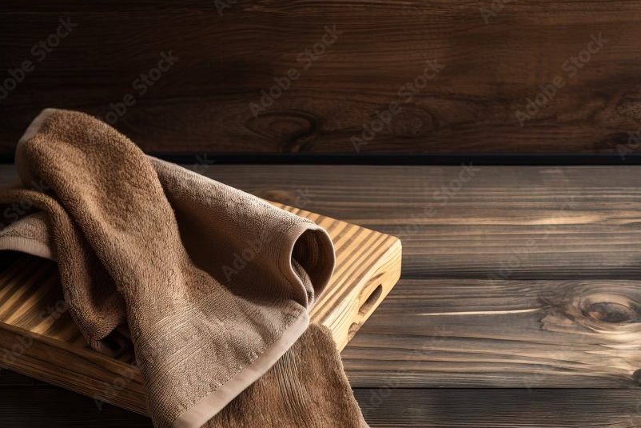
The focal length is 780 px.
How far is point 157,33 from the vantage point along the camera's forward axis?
1093mm

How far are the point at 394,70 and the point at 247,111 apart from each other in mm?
224

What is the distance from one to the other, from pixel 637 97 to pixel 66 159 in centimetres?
82

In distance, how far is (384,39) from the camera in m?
1.10

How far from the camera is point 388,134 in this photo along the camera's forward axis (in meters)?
1.17

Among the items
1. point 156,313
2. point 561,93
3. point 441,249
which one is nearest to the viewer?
point 156,313

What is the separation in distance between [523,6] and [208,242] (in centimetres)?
60

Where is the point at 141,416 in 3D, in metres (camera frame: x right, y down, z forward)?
(-0.16, 0.18, 0.70)

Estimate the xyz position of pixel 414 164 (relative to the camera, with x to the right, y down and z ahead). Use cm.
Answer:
(14, -8, 119)

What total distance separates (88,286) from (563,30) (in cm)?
75

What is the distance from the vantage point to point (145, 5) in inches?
42.4

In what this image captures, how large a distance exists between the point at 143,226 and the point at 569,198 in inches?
23.9

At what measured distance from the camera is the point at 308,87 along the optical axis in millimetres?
1137

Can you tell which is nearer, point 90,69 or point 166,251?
point 166,251

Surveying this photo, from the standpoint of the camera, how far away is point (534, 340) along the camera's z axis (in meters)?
0.80

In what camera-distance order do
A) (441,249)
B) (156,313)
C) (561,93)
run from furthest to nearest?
(561,93) → (441,249) → (156,313)

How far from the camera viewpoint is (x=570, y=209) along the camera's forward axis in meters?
1.04

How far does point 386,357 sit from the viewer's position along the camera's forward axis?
78 centimetres

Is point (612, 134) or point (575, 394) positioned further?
point (612, 134)

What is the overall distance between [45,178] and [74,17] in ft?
1.37

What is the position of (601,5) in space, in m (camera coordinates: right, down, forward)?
(0.39, -0.29, 1.08)

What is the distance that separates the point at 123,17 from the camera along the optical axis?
1.08 meters
